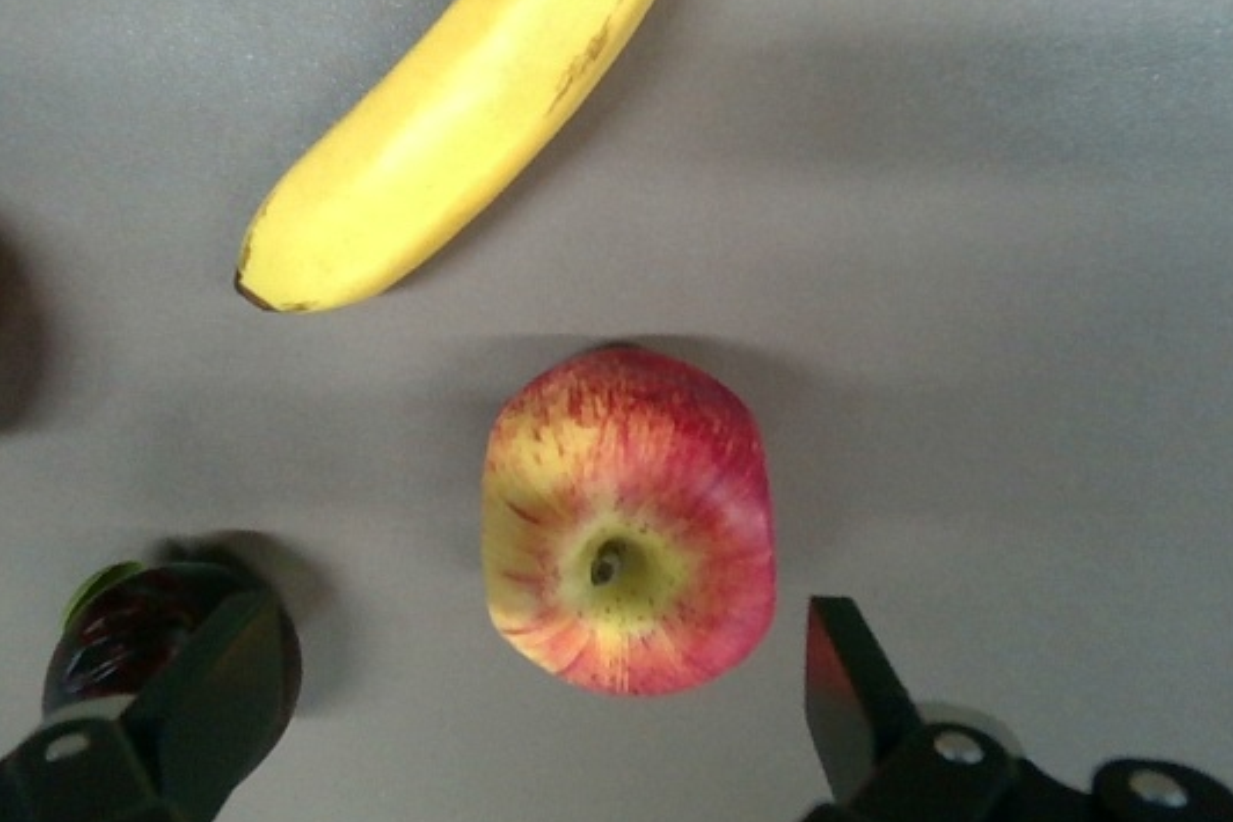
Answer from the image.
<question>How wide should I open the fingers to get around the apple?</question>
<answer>around 0.059 m</answer>
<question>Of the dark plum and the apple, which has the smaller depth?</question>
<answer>the apple</answer>
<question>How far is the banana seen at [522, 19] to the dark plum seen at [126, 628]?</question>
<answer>around 0.174 m</answer>
